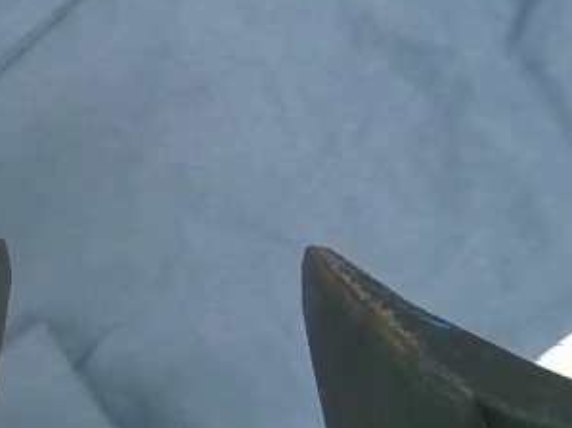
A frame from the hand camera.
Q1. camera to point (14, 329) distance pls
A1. 10.0 in

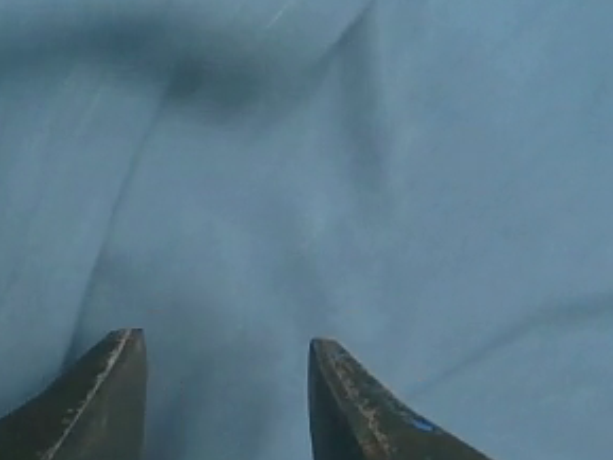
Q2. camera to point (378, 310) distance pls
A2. 7.3 in

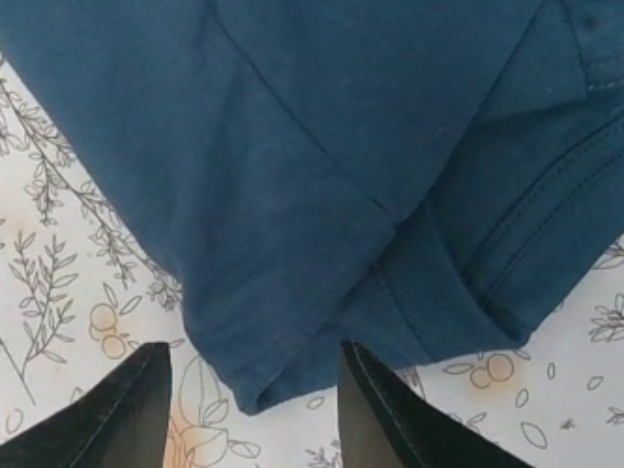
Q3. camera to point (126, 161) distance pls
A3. 7.7 in

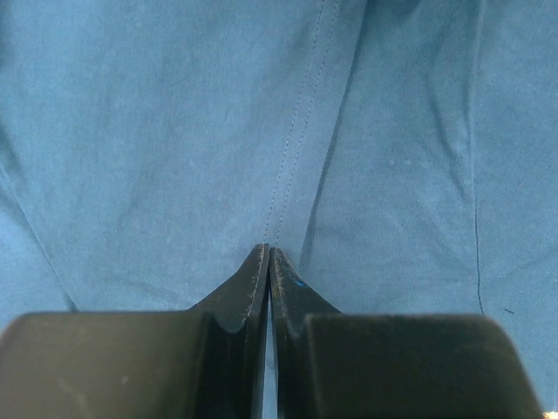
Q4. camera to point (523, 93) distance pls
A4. 5.9 in

